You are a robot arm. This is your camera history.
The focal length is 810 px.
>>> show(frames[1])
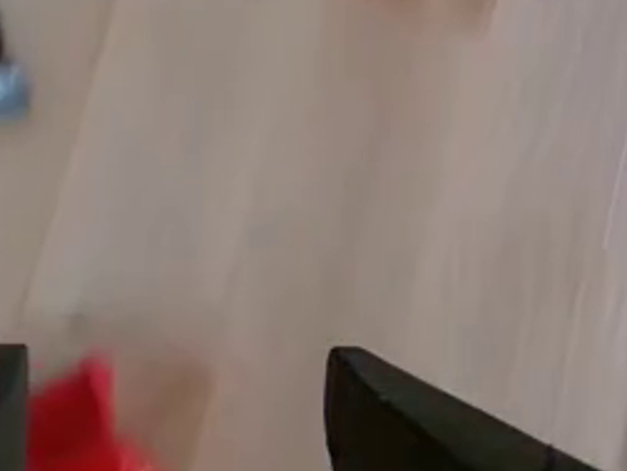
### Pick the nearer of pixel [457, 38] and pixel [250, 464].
Pixel [250, 464].

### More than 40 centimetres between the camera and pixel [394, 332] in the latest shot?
Nope.

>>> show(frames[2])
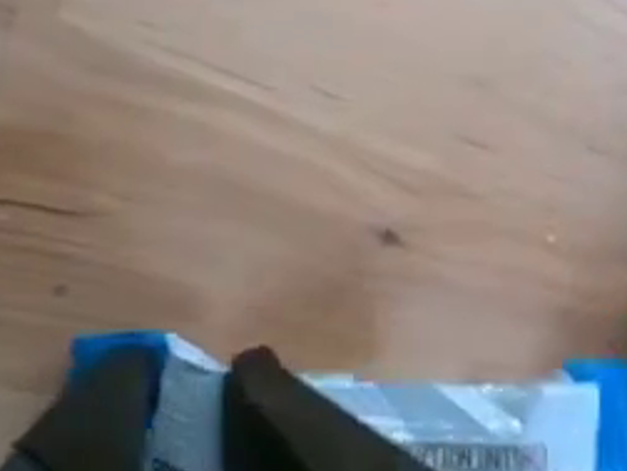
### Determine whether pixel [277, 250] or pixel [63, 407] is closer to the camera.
Pixel [63, 407].

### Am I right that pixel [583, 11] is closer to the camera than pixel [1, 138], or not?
Nope.

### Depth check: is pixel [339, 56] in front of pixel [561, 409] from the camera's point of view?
Yep.

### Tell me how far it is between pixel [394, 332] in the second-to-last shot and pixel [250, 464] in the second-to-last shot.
4 centimetres.

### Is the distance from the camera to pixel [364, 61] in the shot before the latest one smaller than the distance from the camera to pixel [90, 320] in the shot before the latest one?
Nope.

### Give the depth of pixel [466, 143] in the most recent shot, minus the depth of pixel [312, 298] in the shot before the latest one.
-5 centimetres.

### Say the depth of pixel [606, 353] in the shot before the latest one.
19 centimetres.

